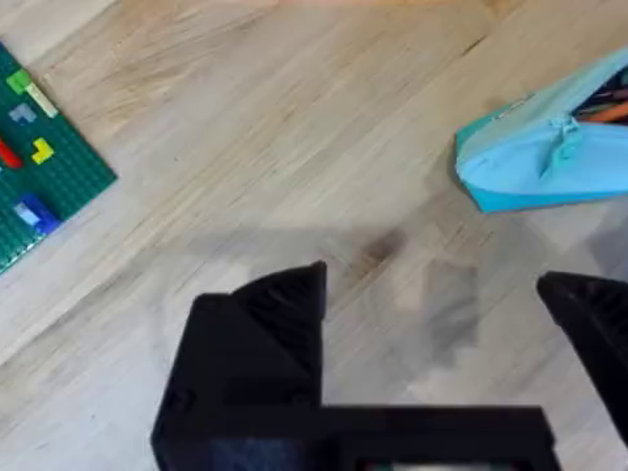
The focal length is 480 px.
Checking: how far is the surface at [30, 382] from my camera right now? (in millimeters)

The surface at [30, 382] sits 385 mm from the camera.

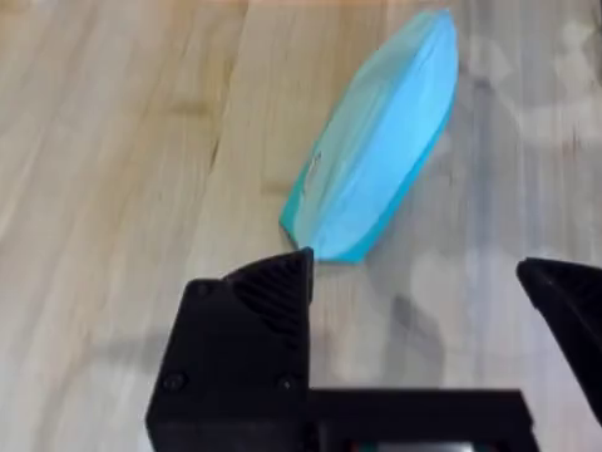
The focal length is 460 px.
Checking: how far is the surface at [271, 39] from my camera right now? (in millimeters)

The surface at [271, 39] sits 446 mm from the camera.

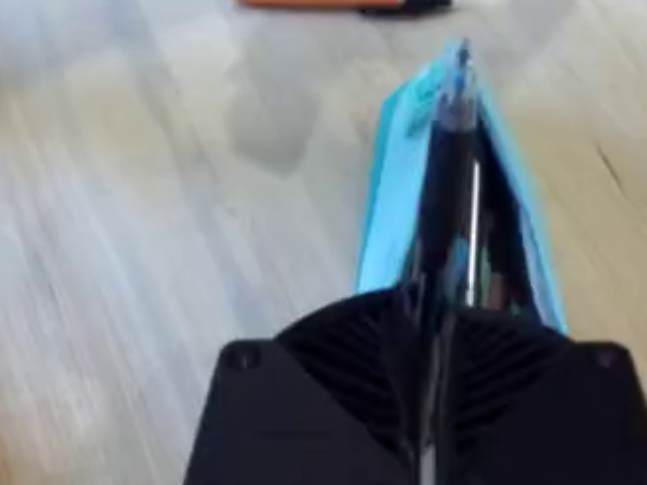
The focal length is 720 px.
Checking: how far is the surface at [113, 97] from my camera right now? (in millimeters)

The surface at [113, 97] sits 478 mm from the camera.

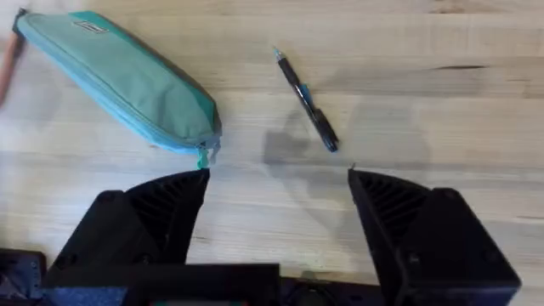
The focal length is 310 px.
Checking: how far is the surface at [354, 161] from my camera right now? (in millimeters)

The surface at [354, 161] sits 386 mm from the camera.

